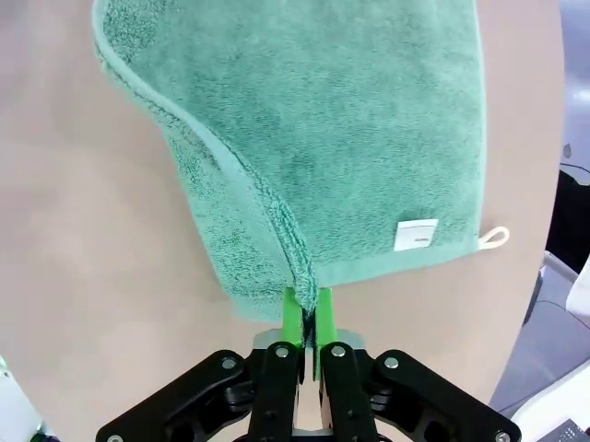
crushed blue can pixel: Crushed blue can not found
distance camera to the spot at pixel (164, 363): 26.1cm
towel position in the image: (350, 120)
